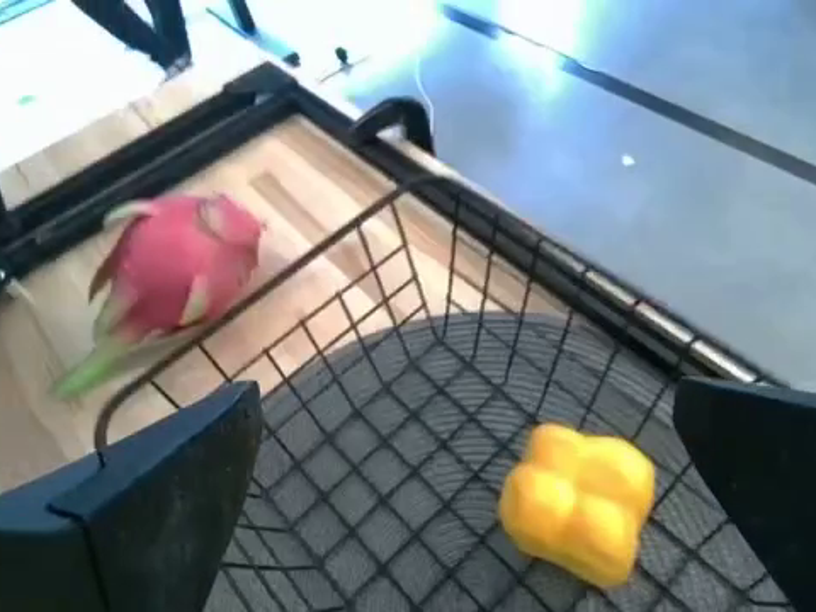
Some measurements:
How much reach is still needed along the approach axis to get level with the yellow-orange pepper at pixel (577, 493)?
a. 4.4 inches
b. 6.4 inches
a
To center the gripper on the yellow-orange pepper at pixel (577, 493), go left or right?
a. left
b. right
b
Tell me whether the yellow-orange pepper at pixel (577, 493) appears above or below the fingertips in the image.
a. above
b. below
b
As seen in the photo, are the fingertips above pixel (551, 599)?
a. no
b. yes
b
